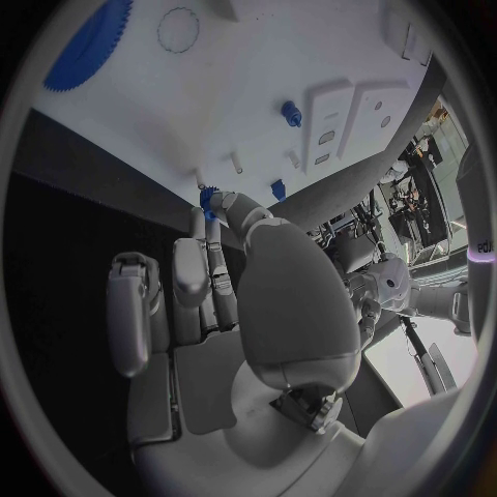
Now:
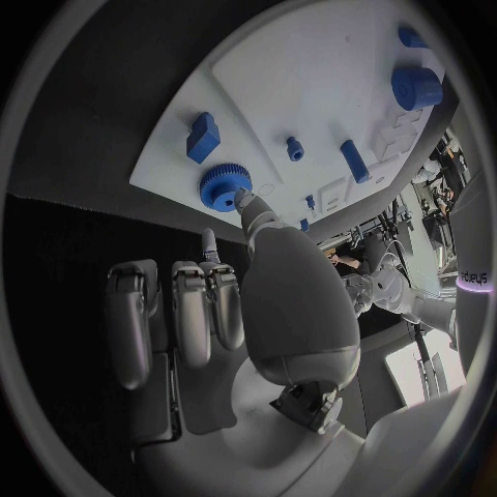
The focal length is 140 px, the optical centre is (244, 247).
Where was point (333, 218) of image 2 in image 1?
[315, 196]
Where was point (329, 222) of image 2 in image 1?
[309, 201]
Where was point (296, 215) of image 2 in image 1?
[264, 162]
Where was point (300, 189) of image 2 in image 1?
[270, 66]
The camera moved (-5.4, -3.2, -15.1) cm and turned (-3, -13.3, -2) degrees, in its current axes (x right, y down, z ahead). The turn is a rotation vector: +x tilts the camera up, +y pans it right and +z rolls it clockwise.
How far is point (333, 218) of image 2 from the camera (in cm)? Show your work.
Match in image 1: (315, 196)
Lens distortion: too large to triangulate
Depth ≈ 40.8 cm
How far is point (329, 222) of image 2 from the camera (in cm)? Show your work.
Match in image 1: (309, 201)
Lens distortion: too large to triangulate
Depth ≈ 42.3 cm
